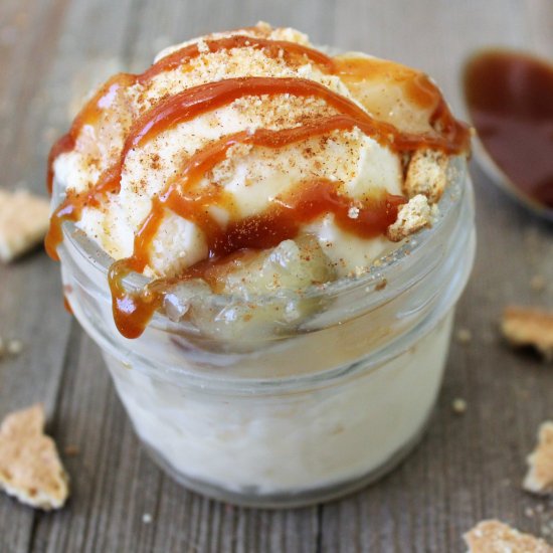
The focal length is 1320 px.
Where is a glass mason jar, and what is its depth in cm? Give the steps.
Location: (293, 372)
Opposite edges: (127, 405), (449, 333)
Span in the image = sqrt((449 - 127)**2 + (405 - 333)**2) = 330 px
Real span ~ 5.9 cm
Depth = focal length * real span / span in the image = 1320 * 5.9 / 330 = 23.6 cm
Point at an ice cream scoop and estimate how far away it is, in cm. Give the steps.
Location: (251, 163)
Opposite edges: (49, 181), (466, 127)
Span in the image = sqrt((466 - 49)**2 + (181 - 127)**2) = 420 px
Real span ~ 7.0 cm
Depth = focal length * real span / span in the image = 1320 * 7.0 / 420 = 22.0 cm
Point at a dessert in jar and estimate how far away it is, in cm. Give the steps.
Location: (267, 256)
Opposite edges: (231, 31), (308, 502)
Span in the image = sqrt((308 - 231)**2 + (502 - 31)**2) = 477 px
Real span ~ 8.1 cm
Depth = focal length * real span / span in the image = 1320 * 8.1 / 477 = 22.4 cm
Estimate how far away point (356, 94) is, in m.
0.231
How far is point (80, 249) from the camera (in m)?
0.224
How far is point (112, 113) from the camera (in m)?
0.230
